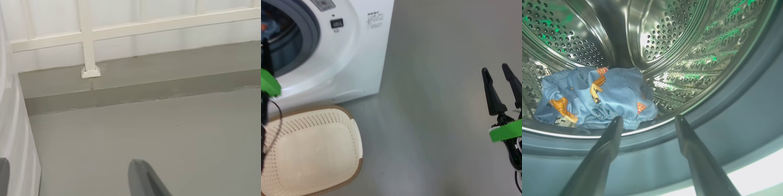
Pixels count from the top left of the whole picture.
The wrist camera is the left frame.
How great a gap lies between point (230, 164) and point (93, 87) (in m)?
0.535

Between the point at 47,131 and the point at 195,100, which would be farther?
the point at 195,100

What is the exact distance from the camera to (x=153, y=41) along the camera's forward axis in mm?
1368

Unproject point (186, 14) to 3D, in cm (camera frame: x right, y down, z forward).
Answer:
(20.4, -32.2, 131.3)

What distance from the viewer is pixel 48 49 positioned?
1.266m

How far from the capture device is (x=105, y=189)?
752 mm

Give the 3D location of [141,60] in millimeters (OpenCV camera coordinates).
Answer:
(36, -152, 1332)

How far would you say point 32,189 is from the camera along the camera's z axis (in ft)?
2.159

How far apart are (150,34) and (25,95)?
0.579m

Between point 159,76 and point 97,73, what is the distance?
237 mm

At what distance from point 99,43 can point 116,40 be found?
7.3 cm

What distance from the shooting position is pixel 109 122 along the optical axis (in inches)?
41.16

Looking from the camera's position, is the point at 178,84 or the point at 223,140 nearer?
the point at 223,140

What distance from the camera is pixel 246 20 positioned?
141.1 centimetres

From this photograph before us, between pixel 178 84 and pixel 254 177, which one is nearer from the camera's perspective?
pixel 254 177

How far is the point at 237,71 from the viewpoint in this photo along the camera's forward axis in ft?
3.875

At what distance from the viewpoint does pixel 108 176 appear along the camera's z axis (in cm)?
79.6

